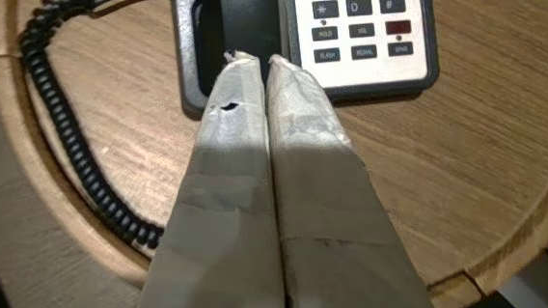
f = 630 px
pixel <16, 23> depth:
36.4 cm.
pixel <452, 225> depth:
41.2 cm.
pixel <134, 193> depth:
37.7 cm.
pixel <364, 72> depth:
37.1 cm.
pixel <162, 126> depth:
38.4 cm.
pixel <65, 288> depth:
91.9 cm.
